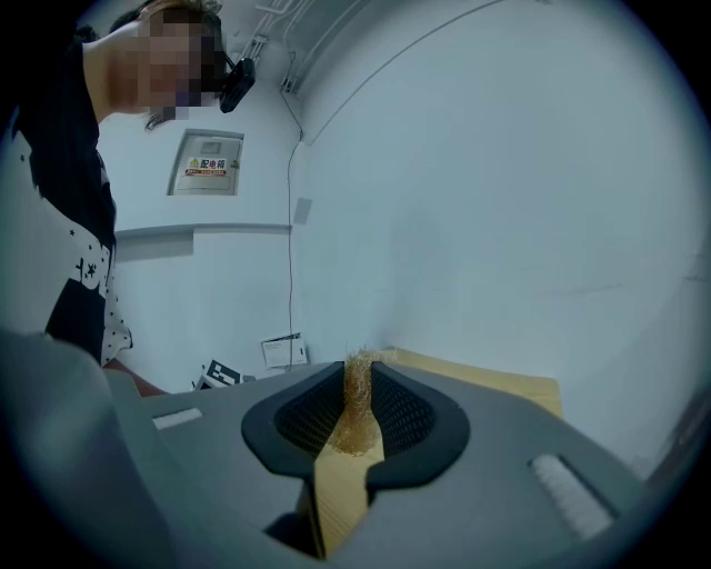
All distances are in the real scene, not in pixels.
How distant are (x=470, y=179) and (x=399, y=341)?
2.040ft

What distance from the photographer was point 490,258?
380 millimetres

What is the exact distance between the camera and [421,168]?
1.621ft

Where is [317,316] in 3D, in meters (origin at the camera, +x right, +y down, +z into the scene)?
(-0.279, 0.239, 1.108)

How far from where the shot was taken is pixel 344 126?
748 mm

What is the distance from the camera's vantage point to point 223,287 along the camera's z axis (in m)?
0.88

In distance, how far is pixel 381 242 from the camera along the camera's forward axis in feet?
2.20

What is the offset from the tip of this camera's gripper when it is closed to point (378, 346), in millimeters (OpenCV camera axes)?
(99, 244, 625)

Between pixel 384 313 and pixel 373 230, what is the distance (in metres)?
0.36

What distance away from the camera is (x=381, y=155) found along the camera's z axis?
610 mm

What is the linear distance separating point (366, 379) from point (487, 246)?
0.47 meters

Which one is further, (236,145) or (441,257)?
(236,145)

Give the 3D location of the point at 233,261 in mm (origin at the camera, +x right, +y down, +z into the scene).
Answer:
(-788, -123, 918)

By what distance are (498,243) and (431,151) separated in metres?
0.37

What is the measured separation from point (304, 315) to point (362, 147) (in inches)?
44.03

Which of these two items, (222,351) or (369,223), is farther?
(222,351)

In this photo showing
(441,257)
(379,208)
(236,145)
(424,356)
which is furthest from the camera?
(236,145)

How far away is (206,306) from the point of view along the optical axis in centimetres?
80.3

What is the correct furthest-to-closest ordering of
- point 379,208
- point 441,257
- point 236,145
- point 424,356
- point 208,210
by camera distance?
point 236,145
point 208,210
point 379,208
point 424,356
point 441,257

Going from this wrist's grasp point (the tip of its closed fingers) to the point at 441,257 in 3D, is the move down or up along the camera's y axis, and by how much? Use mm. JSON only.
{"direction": "up", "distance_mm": 128}

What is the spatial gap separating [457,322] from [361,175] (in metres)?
0.73

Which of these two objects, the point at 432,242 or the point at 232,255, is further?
the point at 232,255

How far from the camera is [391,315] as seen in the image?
671 mm

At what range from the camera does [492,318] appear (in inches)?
15.20

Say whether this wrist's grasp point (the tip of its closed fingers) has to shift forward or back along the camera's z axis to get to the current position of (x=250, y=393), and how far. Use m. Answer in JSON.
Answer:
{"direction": "back", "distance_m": 0.045}

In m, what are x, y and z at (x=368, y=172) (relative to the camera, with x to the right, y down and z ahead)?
(0.045, -0.488, 0.678)

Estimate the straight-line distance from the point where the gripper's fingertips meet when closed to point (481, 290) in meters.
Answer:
0.46
